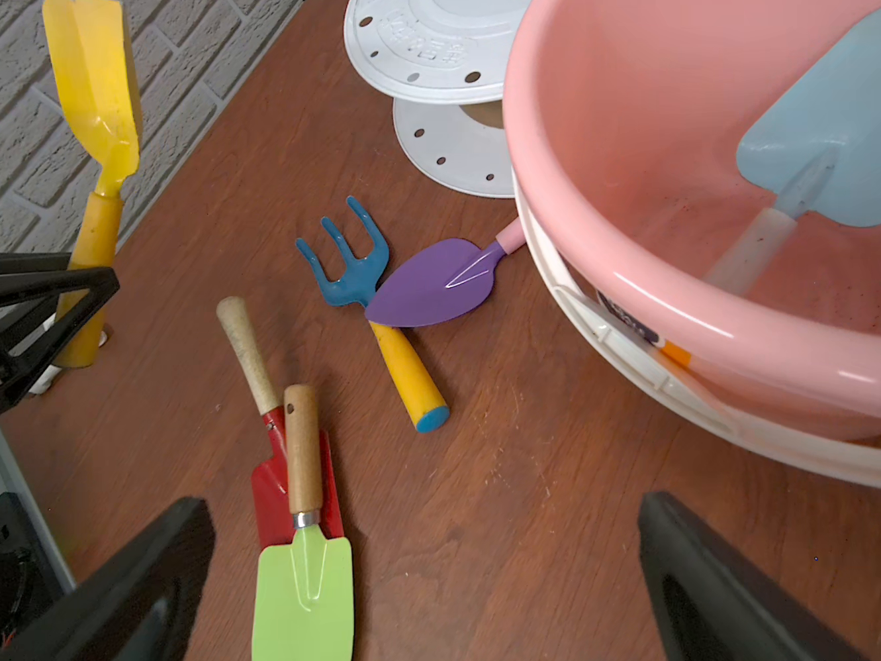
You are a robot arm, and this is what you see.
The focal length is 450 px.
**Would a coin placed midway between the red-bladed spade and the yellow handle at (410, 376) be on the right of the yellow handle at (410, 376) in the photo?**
no

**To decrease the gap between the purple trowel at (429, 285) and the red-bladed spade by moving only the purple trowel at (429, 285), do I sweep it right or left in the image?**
left

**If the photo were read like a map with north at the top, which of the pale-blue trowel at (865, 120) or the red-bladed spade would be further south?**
the red-bladed spade

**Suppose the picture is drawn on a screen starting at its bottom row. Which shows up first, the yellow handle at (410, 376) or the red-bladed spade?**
the red-bladed spade

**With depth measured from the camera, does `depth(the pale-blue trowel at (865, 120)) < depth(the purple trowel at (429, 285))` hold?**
yes

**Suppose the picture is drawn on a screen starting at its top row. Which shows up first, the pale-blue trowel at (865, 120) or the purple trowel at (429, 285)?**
the pale-blue trowel

